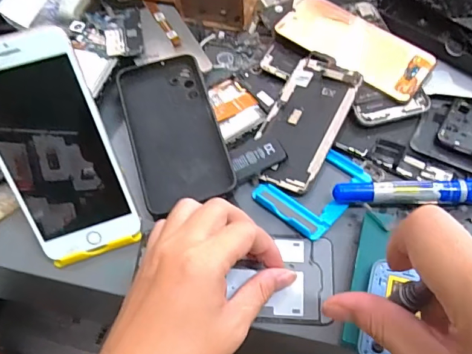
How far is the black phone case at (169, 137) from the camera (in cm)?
37.8
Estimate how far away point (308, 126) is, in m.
0.379
